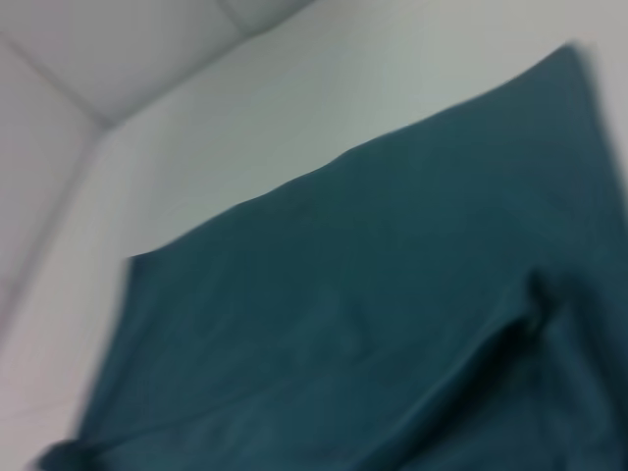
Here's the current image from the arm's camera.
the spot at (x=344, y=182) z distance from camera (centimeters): 54.3
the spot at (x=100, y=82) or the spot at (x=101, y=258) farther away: spot at (x=100, y=82)
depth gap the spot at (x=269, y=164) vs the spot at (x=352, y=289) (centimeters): 21.8
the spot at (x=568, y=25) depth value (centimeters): 47.2
